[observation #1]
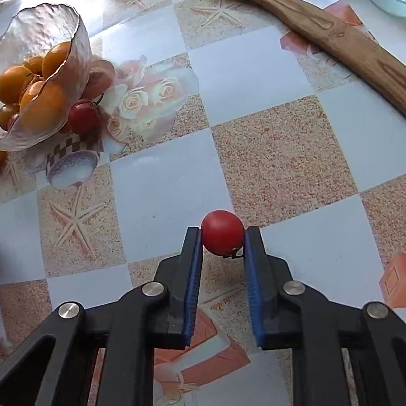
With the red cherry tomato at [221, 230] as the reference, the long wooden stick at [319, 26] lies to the right in the picture.
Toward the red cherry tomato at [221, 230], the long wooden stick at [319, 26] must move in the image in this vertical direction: down.
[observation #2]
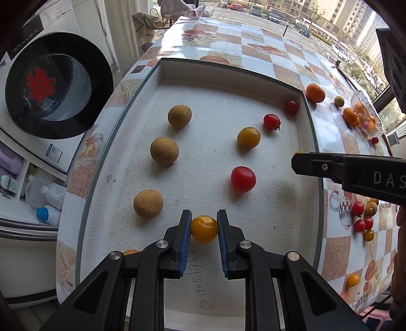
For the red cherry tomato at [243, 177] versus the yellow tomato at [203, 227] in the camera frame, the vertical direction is up.
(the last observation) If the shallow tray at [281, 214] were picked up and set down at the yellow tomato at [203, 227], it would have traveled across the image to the left.
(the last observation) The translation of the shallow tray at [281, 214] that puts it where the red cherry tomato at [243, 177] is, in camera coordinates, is 2 inches to the left, 1 inch up and 0 inches back.
